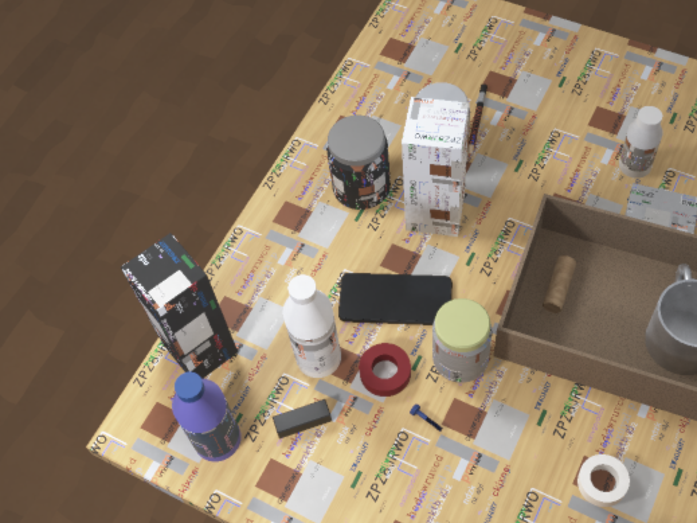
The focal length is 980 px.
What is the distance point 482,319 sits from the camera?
3.660 feet

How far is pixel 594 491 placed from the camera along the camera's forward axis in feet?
3.573

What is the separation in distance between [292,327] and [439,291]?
0.233m

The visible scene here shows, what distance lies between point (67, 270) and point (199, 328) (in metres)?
1.059

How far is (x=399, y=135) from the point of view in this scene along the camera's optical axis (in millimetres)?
1380

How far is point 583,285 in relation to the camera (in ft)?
4.054

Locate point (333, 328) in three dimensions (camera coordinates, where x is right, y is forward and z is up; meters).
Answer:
(-0.017, 1.130, -0.077)

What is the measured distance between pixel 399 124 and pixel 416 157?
0.812ft

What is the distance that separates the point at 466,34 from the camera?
4.807 feet

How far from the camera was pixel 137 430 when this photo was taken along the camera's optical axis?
118.5 cm

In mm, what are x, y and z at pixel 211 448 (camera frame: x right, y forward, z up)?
(-156, 1118, -213)

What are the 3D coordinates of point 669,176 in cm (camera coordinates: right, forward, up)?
(43.1, 131.1, 11.4)

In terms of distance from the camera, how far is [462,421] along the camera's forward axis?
1161 millimetres

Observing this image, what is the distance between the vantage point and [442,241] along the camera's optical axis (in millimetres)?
1287

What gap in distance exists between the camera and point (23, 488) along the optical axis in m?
1.853

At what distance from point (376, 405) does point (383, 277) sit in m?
0.171

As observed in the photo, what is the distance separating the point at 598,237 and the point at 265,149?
1110mm
